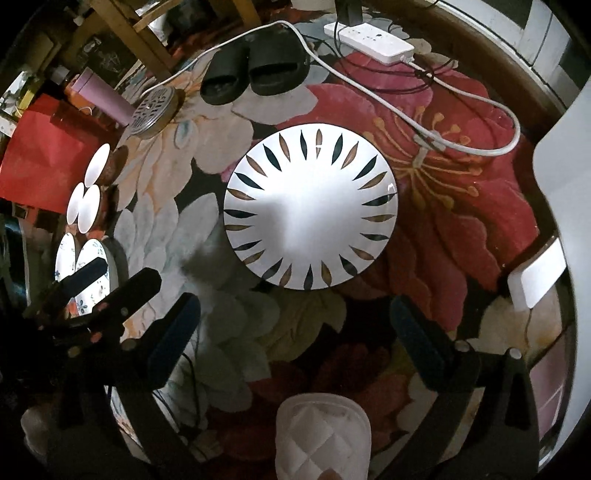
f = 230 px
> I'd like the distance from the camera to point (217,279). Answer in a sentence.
The camera is 280 millimetres from point (217,279).
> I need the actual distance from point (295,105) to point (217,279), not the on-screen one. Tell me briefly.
About 281 millimetres, straight-line.
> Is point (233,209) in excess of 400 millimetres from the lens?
Nope.
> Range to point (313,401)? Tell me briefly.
Somewhere near 192 millimetres.
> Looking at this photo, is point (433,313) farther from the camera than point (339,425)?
Yep.
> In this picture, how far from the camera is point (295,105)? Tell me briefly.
Somewhere near 313 millimetres.
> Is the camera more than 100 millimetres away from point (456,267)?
Yep.
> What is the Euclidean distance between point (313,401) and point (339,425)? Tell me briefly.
Around 43 millimetres, point to point.
